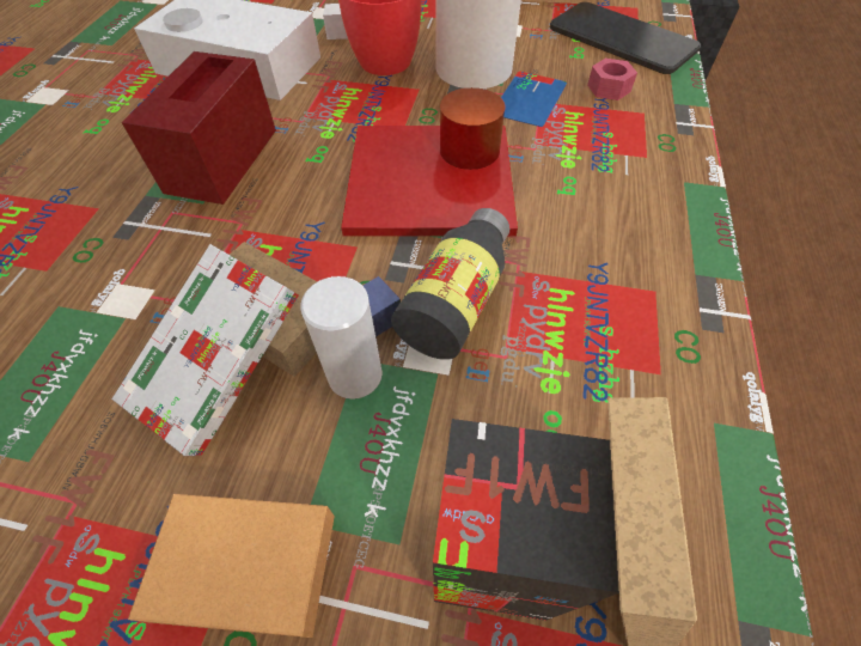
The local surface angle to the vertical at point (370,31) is 6 degrees.
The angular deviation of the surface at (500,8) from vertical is 0 degrees.
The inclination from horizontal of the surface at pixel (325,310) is 0 degrees.
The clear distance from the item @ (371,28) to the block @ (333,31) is 3 centimetres.
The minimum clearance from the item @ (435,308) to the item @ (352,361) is 2 centimetres.
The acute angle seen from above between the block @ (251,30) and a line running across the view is 20 degrees.
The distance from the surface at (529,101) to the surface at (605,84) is 8 centimetres.
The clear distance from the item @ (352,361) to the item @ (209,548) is 7 centimetres.
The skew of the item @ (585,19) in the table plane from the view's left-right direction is 43 degrees.
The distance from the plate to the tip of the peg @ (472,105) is 4 centimetres.
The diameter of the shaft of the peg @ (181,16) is 4 centimetres.
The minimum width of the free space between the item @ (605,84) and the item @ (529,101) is 2 centimetres.
